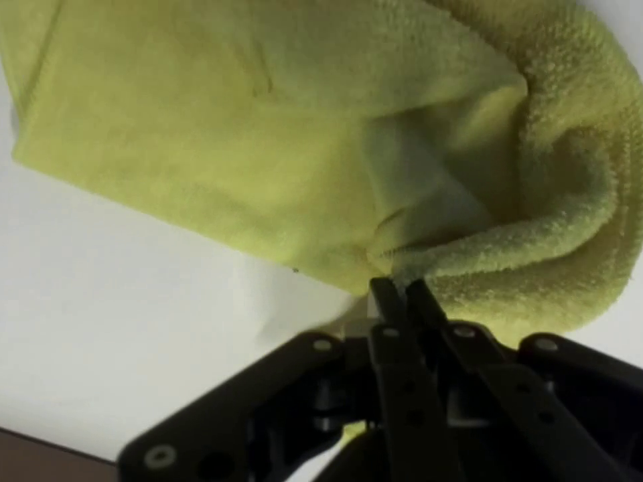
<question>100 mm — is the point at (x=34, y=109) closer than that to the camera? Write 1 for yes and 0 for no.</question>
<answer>0</answer>
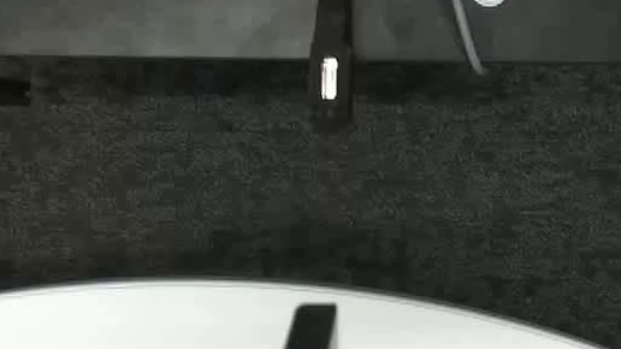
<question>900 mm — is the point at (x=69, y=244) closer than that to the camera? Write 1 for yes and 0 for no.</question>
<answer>0</answer>
